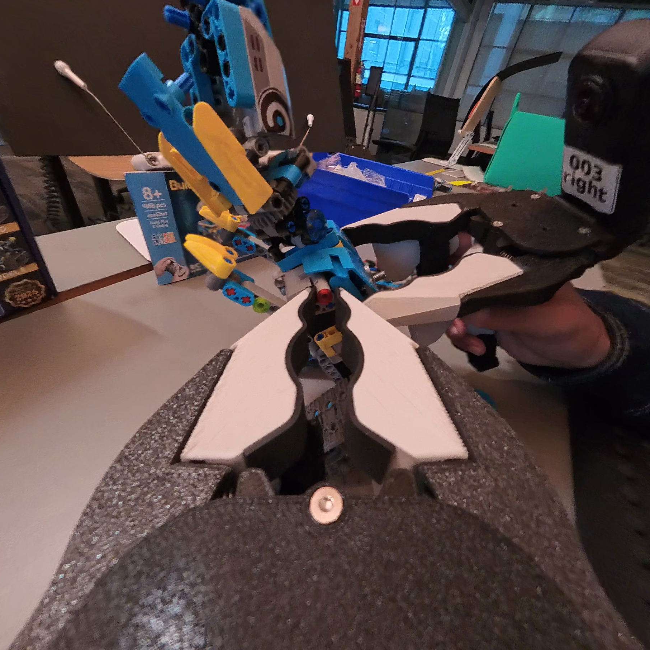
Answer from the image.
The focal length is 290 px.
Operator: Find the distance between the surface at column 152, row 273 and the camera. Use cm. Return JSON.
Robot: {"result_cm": 38.5}
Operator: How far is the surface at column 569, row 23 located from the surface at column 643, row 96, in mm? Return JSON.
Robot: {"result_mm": 7641}
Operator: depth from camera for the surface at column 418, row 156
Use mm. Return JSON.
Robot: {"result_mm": 3143}
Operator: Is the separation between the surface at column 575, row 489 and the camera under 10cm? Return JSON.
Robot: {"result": false}
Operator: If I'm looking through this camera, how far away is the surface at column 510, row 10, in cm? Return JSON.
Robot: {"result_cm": 476.6}
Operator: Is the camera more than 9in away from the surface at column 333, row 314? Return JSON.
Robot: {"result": false}
